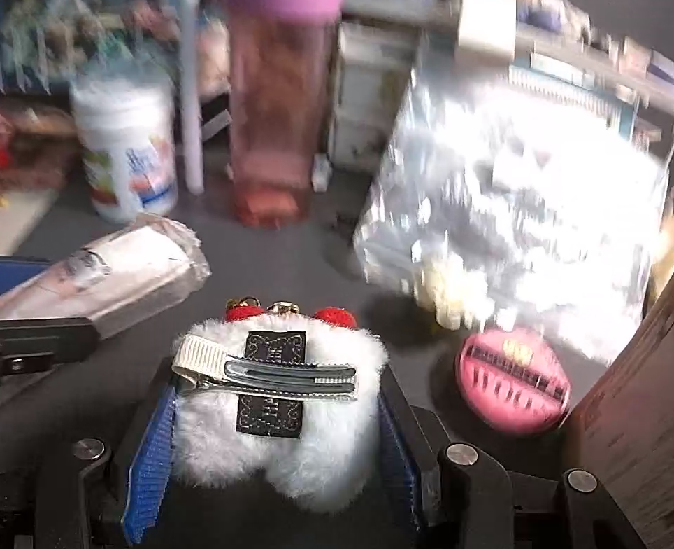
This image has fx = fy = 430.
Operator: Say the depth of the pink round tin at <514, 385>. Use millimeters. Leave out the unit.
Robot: 197
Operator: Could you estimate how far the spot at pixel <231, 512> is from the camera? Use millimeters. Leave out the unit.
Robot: 151
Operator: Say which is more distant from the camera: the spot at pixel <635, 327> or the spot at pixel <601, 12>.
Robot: spot at pixel <601, 12>
